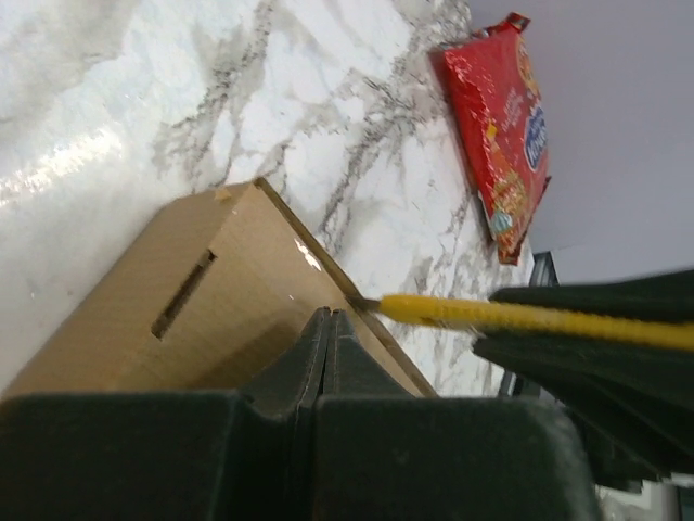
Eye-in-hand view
**Question:** gripper pushed 50cm where it points... still short of the red snack bag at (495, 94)? Yes or no?
**Answer:** No

**Question:** How far do the arm's fingertips sit from the box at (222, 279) (centimeters)?
**Answer:** 4.0

**Question:** Left or right: which way must the jaws travel to line up with the red snack bag?
**Answer:** right

